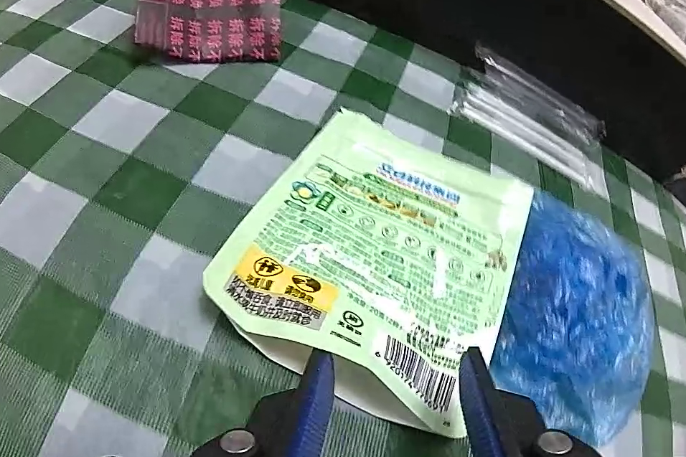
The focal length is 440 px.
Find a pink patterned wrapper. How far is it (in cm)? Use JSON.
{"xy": [224, 15], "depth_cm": 18.5}
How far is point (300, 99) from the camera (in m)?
0.195
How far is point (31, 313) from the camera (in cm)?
9.5
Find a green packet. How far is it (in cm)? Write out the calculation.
Location: (380, 251)
Endpoints: (247, 214), (501, 320)
Span in the image = sqrt((501 - 247)**2 + (320 - 214)**2) = 275 px
Actual span ~ 9.7 cm
Depth = focal length * actual span / span in the image = 440 * 9.7 / 275 = 15.5 cm
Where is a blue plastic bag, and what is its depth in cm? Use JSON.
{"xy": [575, 338], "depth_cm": 15.5}
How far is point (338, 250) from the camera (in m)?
0.150
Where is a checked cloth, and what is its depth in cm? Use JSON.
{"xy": [33, 190], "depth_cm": 11.4}
